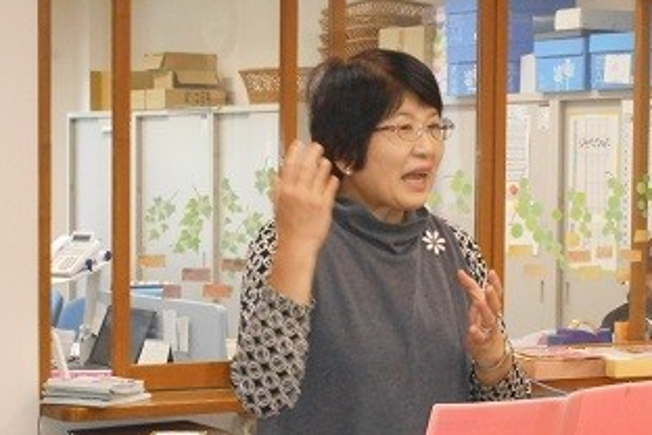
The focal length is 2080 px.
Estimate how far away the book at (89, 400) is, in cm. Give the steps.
Edges: (42, 403), (149, 399)
Physical span ≈ 22.8 cm
Apparent span = √((149 − 42)² + (403 − 399)²) = 107 px
Distance = focal length × physical span / apparent span = 2080 × 22.8 / 107 = 443.2 cm
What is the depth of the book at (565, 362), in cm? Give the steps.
Edges: (518, 361), (605, 362)
Physical span ≈ 21.2 cm
Apparent span = √((605 − 518)² + (362 − 361)²) = 87 px
Distance = focal length × physical span / apparent span = 2080 × 21.2 / 87 = 506.9 cm
